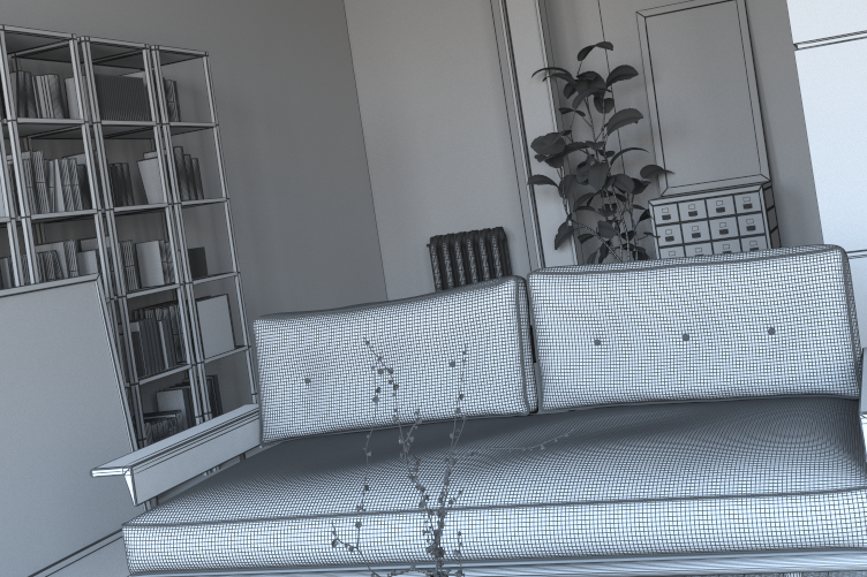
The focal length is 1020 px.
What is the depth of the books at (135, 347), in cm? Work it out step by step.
Endpoints: (121, 324), (139, 379)
Real size ~ 29.1 cm
Apparent size = sqrt((139 - 121)**2 + (379 - 324)**2) = 58 px
Depth = focal length * real size / apparent size = 1020 * 29.1 / 58 = 511.8 cm
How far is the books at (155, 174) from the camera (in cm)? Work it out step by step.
Endpoints: (152, 151), (164, 201)
Real size ~ 27.9 cm
Apparent size = sqrt((164 - 152)**2 + (201 - 151)**2) = 51 px
Depth = focal length * real size / apparent size = 1020 * 27.9 / 51 = 558.0 cm
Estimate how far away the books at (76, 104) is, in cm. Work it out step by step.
Endpoints: (75, 78), (75, 119)
Real size ~ 20.0 cm
Apparent size = 119 - 78 = 41 px
Depth = focal length * real size / apparent size = 1020 * 20.0 / 41 = 497.6 cm
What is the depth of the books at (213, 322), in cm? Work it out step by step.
Endpoints: (210, 297), (219, 354)
Real size ~ 31.4 cm
Apparent size = sqrt((219 - 210)**2 + (354 - 297)**2) = 58 px
Depth = focal length * real size / apparent size = 1020 * 31.4 / 58 = 552.2 cm
